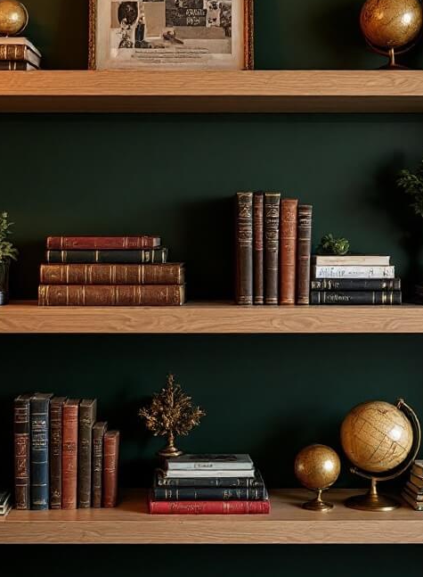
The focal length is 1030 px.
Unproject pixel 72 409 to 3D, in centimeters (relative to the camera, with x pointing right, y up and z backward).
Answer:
(-35, -31, -257)

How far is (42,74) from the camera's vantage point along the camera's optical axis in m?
2.50

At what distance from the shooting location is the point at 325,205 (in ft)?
9.47

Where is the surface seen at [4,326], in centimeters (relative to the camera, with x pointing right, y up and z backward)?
(-50, -9, -247)

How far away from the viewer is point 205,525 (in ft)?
8.22

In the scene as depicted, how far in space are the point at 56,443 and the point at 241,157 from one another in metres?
0.94

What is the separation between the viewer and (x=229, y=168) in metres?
2.87

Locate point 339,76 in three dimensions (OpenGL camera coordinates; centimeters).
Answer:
(31, 52, -255)

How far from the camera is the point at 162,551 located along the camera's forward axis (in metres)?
2.85

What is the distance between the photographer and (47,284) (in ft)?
8.45

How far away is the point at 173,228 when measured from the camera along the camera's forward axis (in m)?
2.86

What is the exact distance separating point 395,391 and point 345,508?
41 cm

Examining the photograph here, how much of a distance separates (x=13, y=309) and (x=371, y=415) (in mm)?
961

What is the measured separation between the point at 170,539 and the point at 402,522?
0.57m

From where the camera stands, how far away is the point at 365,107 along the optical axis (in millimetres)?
2768

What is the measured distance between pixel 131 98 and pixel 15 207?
1.65 feet

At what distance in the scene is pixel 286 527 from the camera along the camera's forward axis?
2.52m

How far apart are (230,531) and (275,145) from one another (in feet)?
3.48
